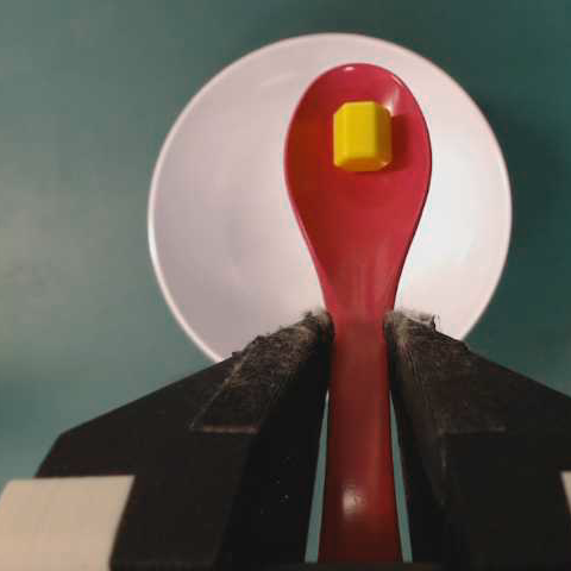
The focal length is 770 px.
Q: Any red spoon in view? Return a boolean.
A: true
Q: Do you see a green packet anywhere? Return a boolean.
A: false
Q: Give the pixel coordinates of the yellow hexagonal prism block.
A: (361, 133)
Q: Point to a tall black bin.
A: not found
